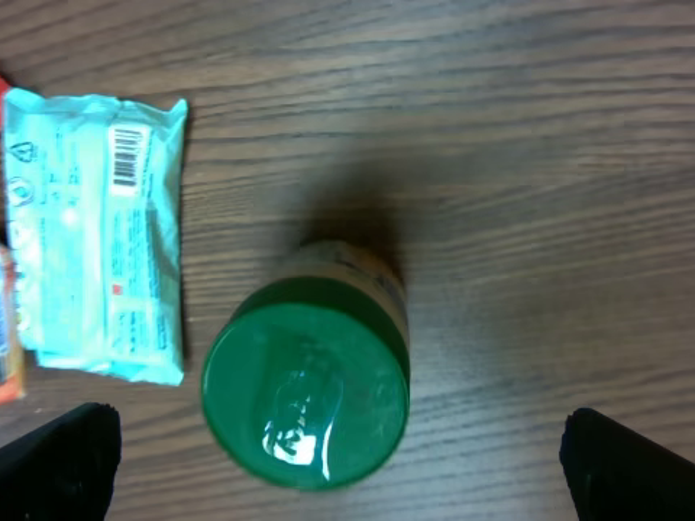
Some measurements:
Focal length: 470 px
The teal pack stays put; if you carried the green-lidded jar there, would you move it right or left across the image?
left
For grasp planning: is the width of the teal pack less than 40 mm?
no
